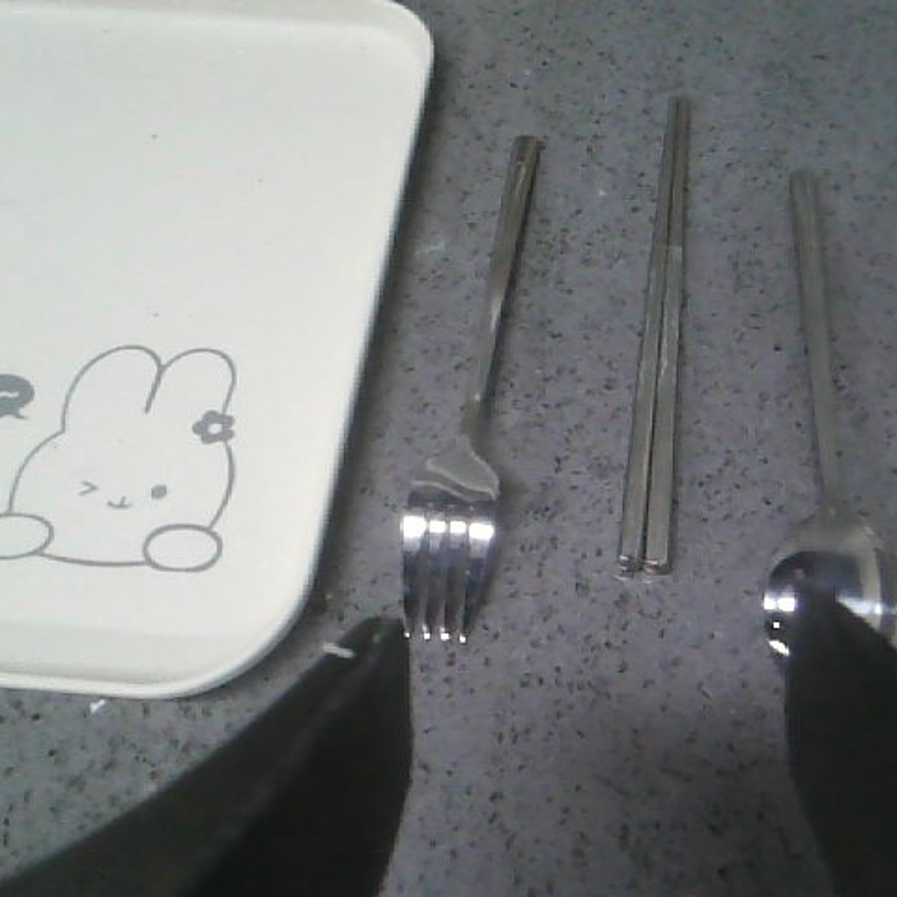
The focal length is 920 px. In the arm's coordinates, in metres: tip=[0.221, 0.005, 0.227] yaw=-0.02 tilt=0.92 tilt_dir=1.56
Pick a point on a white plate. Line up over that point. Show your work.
White plate: pixel (204, 154)
Where the gripper would land: (622, 833)
Error right in the image ≈ -0.140 m
Error up in the image ≈ 0.224 m
Image right, in the arm's axes = (cos(yaw), sin(yaw)) = (cos(-0.02), sin(-0.02)) = (1.000, -0.020)
Image up, in the arm's axes = (-sin(yaw), cos(yaw)) = (0.020, 1.000)
Move = error right × image right + error up × image up = -0.140 × (1.000, -0.020) + 0.224 × (0.020, 1.000) = (-0.136, 0.227) m
New position = tip + move = (0.221, 0.005) + (-0.136, 0.227) = (0.085, 0.232) m
Length of the move = √((-0.136)² + 0.227²) = 0.265 m
Lined up to begin with (within 0.02 m)? 0.265 ≥ 0.02, so no
